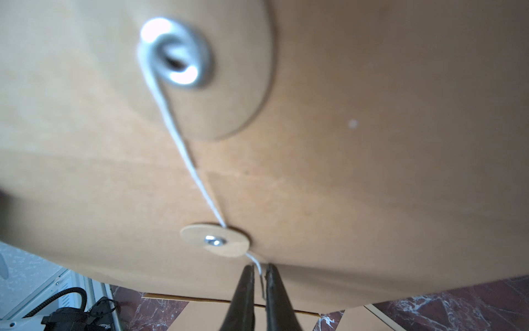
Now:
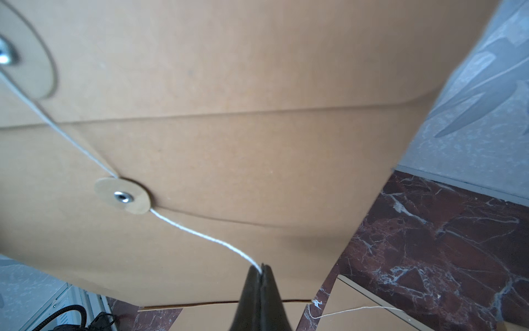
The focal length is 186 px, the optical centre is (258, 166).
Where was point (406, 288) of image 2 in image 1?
[428, 320]
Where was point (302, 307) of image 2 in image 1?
[313, 322]
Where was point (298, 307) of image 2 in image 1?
[310, 321]
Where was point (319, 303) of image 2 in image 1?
[331, 321]
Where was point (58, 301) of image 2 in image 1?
[61, 279]
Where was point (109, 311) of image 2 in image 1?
[111, 297]
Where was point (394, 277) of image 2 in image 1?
[415, 305]
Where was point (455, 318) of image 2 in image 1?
out of view
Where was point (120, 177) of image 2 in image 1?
moved
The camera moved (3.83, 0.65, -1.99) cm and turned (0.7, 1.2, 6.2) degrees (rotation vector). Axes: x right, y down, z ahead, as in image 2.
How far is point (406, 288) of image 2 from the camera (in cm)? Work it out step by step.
In image 1: (428, 320)
Lens distortion: small, but non-square pixels can throw off triangulation
Depth by eye ≈ 35.0 cm
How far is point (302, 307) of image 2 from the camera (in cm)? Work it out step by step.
In image 1: (313, 322)
Lens distortion: small, but non-square pixels can throw off triangulation
Depth by eye ≈ 38.0 cm
